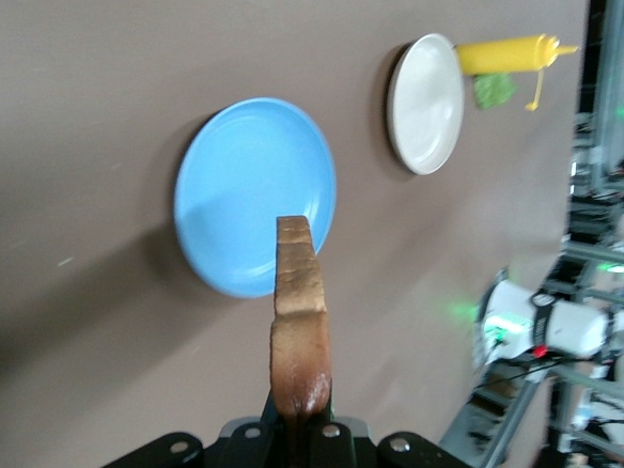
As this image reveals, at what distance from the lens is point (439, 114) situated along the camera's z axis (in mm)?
671

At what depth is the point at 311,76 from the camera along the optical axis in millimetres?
477

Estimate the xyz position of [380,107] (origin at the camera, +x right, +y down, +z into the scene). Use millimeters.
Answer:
(97, -177, 578)

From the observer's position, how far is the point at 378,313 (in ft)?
2.185

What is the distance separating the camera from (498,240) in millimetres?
1011

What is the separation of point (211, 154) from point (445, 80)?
43.8 centimetres

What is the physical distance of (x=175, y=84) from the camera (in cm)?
36.6

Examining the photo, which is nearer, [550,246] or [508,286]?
[508,286]

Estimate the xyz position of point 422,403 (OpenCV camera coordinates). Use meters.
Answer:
(0.234, 0.358, 0.855)

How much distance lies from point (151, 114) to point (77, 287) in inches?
6.08

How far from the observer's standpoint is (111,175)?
0.341m

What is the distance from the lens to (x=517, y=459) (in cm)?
168.8

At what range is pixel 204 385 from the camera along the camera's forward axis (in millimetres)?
441

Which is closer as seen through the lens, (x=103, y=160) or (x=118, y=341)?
(x=103, y=160)

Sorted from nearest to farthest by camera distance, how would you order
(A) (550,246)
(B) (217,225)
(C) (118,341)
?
(C) (118,341) → (B) (217,225) → (A) (550,246)

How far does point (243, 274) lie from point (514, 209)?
86.7 centimetres

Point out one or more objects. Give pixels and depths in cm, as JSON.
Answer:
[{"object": "toast", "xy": [299, 313], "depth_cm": 14.2}]

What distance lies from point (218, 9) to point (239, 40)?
3.2 cm
